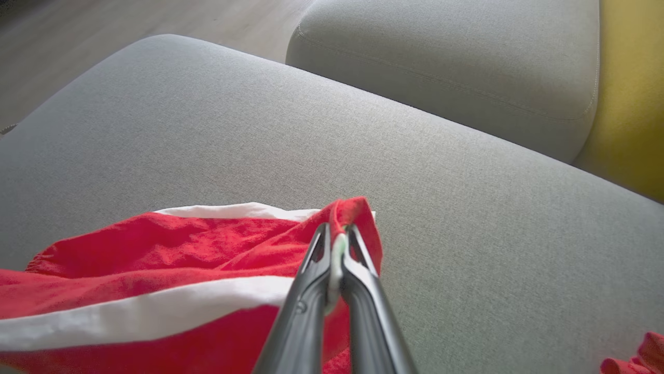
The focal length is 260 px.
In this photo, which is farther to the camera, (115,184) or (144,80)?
(144,80)

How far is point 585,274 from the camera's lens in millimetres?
234

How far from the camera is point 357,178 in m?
0.285

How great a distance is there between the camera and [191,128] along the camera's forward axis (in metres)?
0.323

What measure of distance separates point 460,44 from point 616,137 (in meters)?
0.268

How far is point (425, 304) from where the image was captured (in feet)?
0.721

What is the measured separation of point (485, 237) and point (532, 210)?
0.069m

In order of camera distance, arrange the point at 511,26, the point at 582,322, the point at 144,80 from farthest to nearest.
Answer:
the point at 511,26, the point at 144,80, the point at 582,322

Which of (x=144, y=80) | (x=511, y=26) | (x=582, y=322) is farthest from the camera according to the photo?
(x=511, y=26)

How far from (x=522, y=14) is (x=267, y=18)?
996 mm

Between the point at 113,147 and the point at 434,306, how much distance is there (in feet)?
1.307

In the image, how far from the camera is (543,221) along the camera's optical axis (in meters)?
0.262

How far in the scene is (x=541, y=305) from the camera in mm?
220

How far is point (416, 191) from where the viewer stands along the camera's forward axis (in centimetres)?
27.7

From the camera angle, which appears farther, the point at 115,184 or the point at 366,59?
the point at 366,59

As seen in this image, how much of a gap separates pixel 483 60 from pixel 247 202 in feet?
1.467

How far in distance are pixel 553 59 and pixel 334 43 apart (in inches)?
15.35

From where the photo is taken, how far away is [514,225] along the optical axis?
0.851 ft

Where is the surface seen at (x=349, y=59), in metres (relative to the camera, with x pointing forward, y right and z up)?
(0.466, 0.034, 0.230)

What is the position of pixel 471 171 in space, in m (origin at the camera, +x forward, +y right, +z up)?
(0.295, 0.163, 0.017)

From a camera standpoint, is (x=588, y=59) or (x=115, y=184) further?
(x=588, y=59)

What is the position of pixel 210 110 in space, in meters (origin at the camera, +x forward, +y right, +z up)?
(0.341, -0.161, 0.101)

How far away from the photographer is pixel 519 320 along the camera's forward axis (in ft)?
0.702
